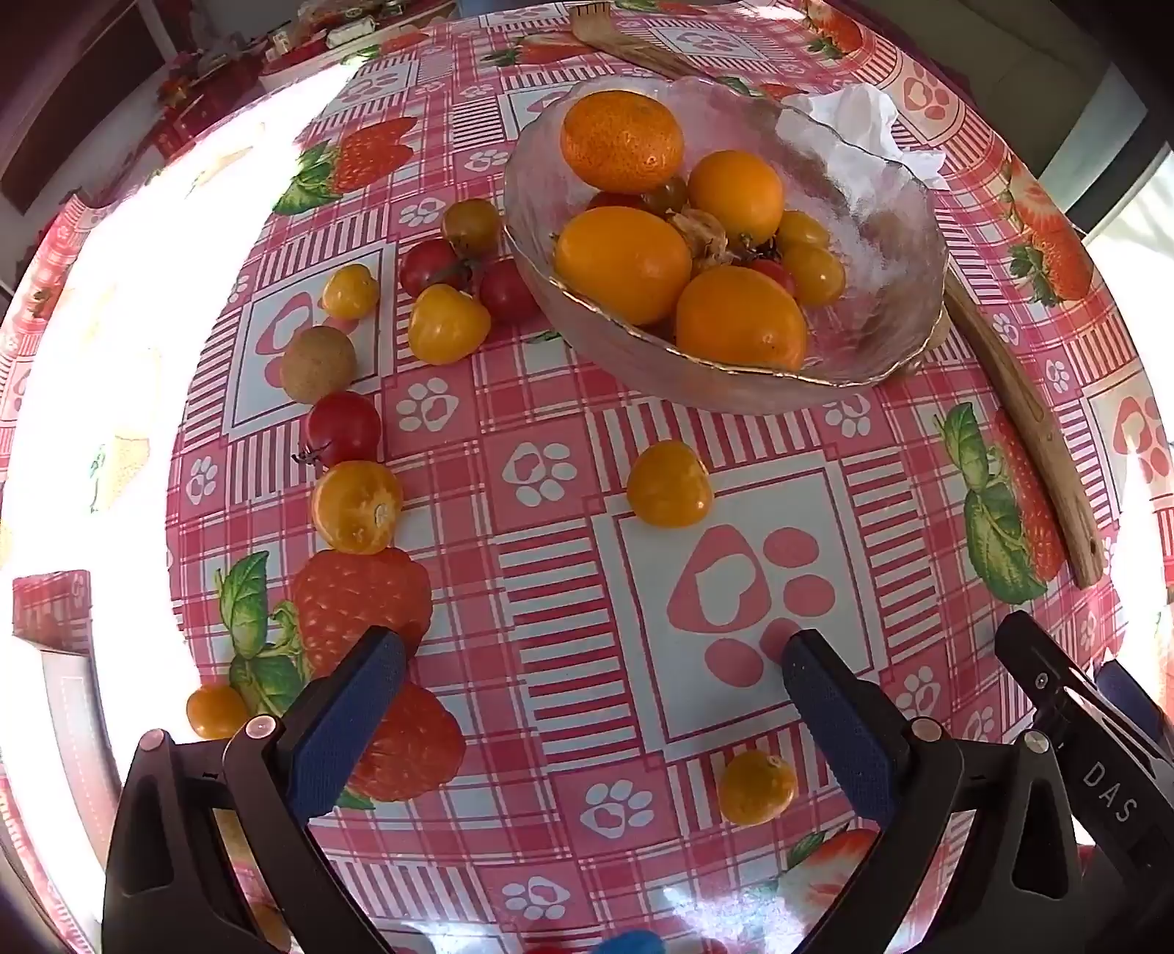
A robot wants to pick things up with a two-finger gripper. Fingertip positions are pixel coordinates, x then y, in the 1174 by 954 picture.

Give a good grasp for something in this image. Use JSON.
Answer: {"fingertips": [[684, 831], [807, 727]]}

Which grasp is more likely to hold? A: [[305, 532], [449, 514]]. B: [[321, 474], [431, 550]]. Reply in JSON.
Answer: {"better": "A", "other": "blocked"}

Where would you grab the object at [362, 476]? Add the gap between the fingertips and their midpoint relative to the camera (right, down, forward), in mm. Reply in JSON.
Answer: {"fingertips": [[276, 544], [491, 479]], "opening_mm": 70, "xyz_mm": [-60, 4, 113]}

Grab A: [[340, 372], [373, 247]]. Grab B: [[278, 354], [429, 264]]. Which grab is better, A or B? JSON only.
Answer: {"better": "A", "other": "blocked"}

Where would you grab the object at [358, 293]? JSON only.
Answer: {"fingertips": [[321, 348], [390, 263]]}

